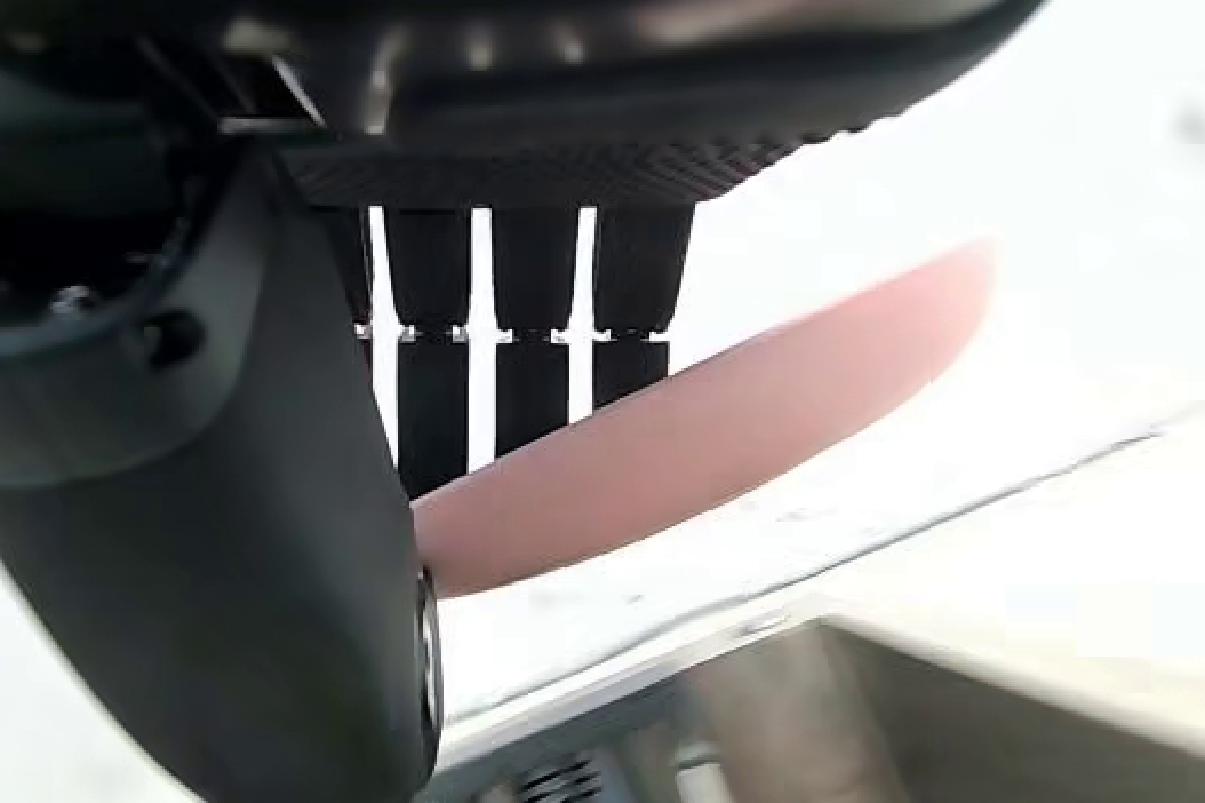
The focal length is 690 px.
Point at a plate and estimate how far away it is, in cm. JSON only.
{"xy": [721, 422], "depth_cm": 9.1}
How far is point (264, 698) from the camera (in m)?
0.061
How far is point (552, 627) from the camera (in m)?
0.526
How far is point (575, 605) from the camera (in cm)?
52.6
